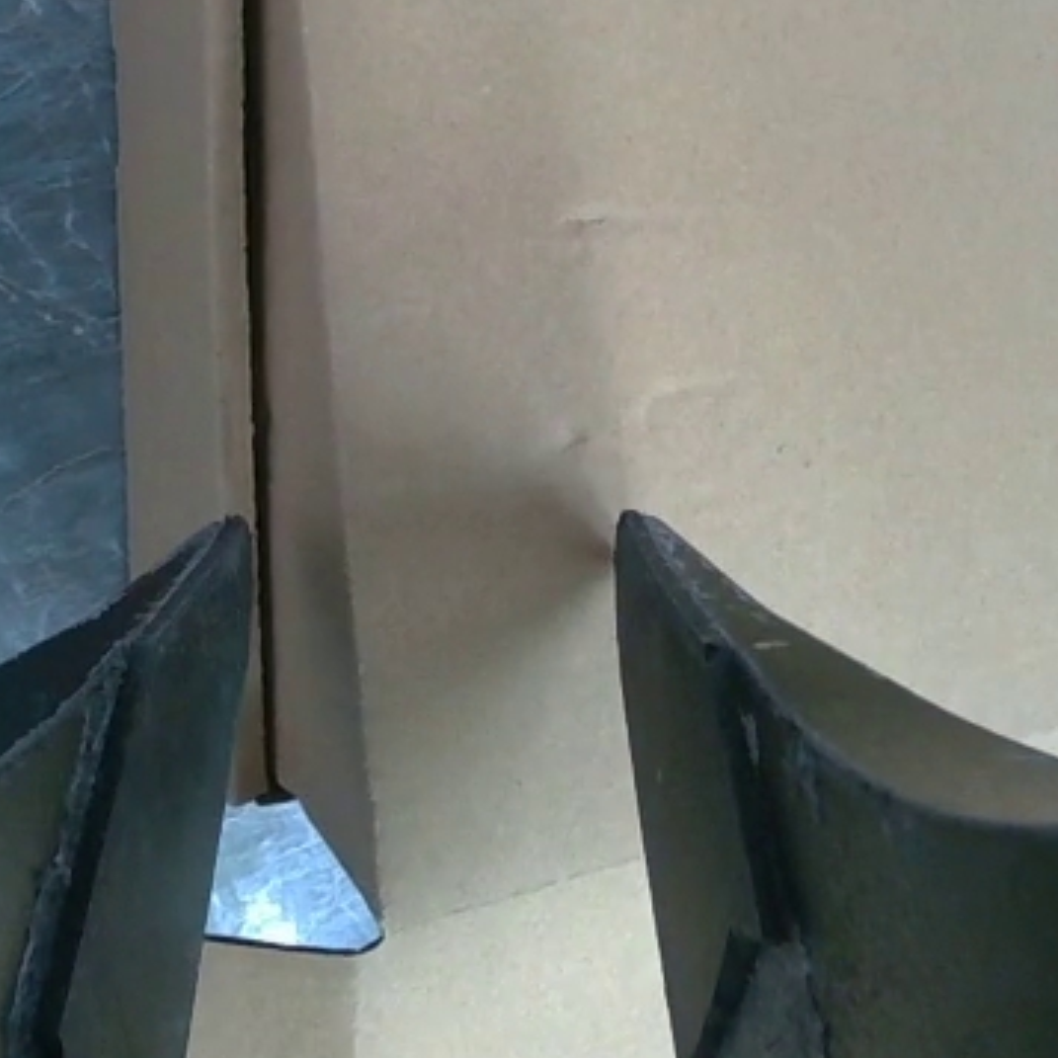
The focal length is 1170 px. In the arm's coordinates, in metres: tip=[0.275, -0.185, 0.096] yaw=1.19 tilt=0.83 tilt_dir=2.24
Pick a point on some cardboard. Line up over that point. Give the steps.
Cardboard: at (819, 111)
Spot straight below the gripper: (430, 538)
Gap right in the image ~ 0.070 m
Gap up in the image ~ 0.055 m
Image right, in the arm's axes = (cos(yaw), sin(yaw)) = (cos(1.19), sin(1.19)) = (0.372, 0.928)
Image up, in the arm's axes = (-sin(yaw), cos(yaw)) = (-0.928, 0.372)
Move = gap right * image right + gap up * image up = 0.070 * (0.372, 0.928) + 0.055 * (-0.928, 0.372) = (-0.025, 0.085) m
New position = tip + move = (0.275, -0.185) + (-0.025, 0.085) = (0.250, -0.100) m
Distance to move = sqrt((-0.025)**2 + 0.085**2) = 0.089 m
Lined up already (within 0.02 m)? 0.089 >= 0.02, so no
